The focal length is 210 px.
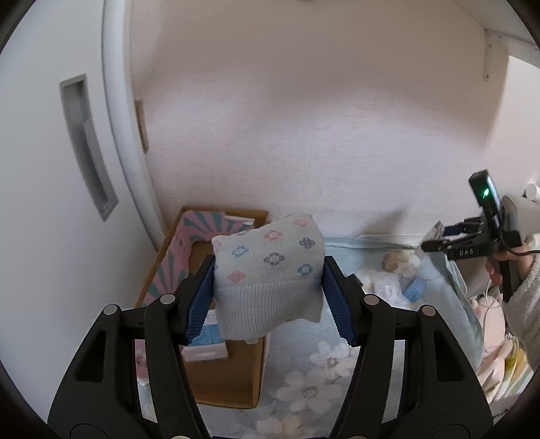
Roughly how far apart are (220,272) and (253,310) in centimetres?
2.7

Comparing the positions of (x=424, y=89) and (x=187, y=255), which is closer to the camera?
(x=424, y=89)

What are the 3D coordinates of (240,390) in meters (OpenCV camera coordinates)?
(-0.046, 0.277, 0.235)

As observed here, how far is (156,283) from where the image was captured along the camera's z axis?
0.927 ft

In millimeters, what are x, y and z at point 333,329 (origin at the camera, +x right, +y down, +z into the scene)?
(118, 213, 328)

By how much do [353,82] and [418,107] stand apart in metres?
0.129

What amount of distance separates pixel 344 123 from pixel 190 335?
32.8 cm

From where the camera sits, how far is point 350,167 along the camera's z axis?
0.340m

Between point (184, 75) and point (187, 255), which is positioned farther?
point (187, 255)

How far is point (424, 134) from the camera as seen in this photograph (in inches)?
11.02

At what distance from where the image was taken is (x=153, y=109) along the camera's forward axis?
10.79 inches

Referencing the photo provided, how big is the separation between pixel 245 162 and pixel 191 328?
12.01 inches

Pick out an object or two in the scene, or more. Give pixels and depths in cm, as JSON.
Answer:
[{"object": "cardboard box", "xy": [233, 378], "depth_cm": 25.1}, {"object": "folded patterned sock", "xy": [268, 270], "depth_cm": 10.5}]

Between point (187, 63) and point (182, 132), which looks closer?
point (187, 63)

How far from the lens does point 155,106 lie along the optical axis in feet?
0.888

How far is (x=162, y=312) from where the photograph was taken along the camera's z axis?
0.067m

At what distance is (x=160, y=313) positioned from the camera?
0.217 feet

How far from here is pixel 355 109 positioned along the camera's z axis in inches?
10.72
